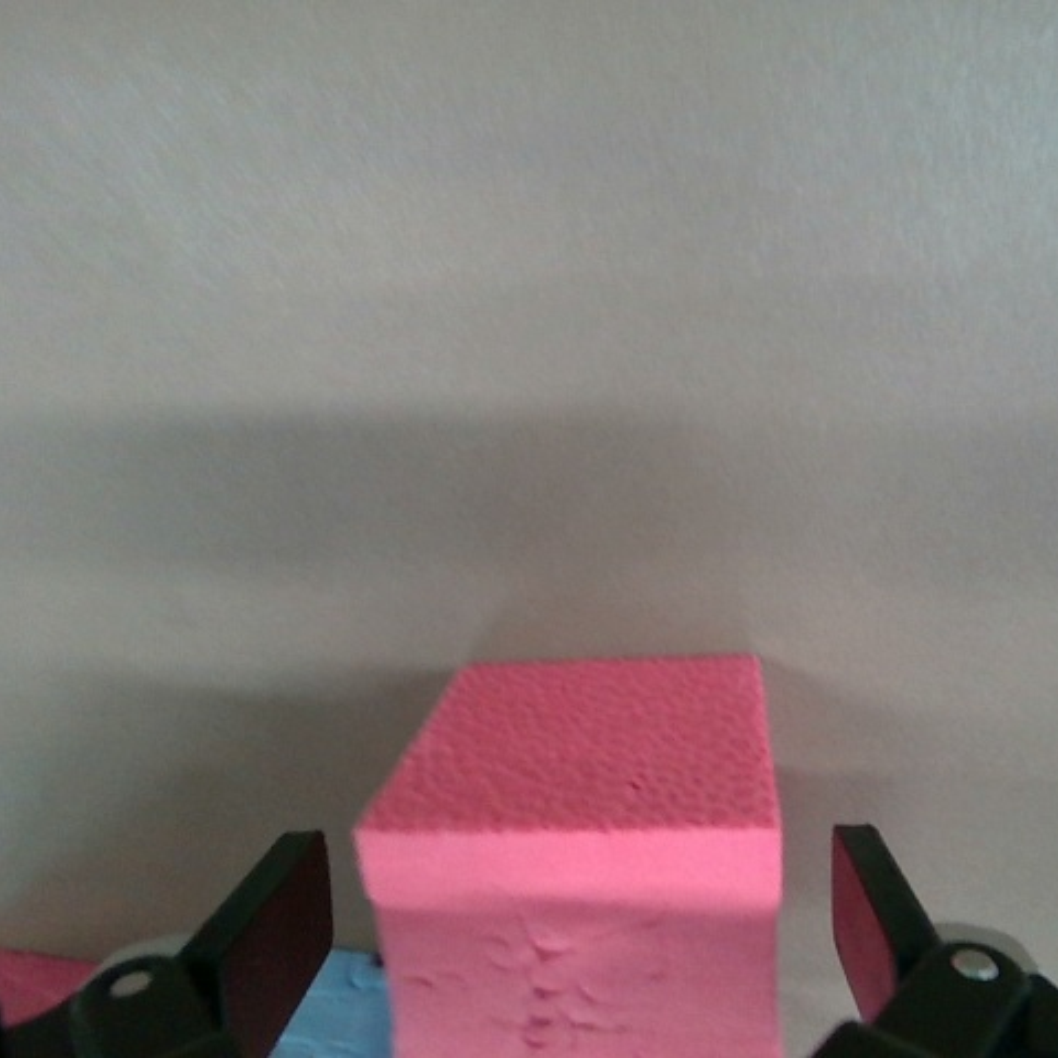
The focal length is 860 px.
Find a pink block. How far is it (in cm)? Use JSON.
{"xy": [571, 836], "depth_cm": 11.3}
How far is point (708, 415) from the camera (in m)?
0.159
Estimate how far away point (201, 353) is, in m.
0.164
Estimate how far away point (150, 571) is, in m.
0.175
